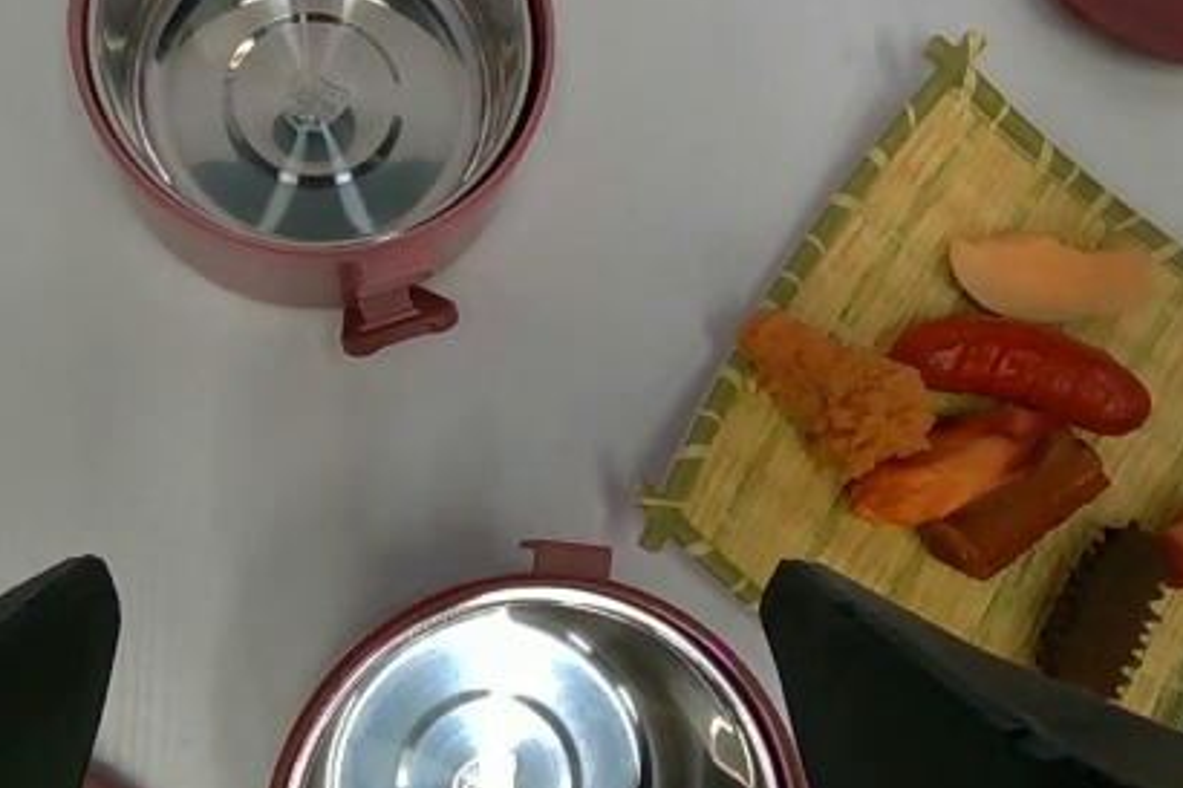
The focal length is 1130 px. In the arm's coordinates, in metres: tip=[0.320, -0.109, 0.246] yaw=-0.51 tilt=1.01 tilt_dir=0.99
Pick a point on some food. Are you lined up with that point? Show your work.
Food: pixel (968, 353)
Going straight down, the gripper lands at: (366, 599)
Gap right in the image ~ 0.203 m
Gap up in the image ~ 0.087 m
Image right, in the arm's axes = (cos(yaw), sin(yaw)) = (cos(-0.51), sin(-0.51)) = (0.873, -0.488)
Image up, in the arm's axes = (-sin(yaw), cos(yaw)) = (0.488, 0.873)
Move = gap right * image right + gap up * image up = 0.203 * (0.873, -0.488) + 0.087 * (0.488, 0.873) = (0.220, -0.023) m
Target = tip + move = (0.320, -0.109) + (0.220, -0.023) = (0.540, -0.132) m
Length of the move = sqrt(0.220**2 + (-0.023)**2) = 0.221 m
Lined up (within 0.02 m)? 0.221 >= 0.02, so no
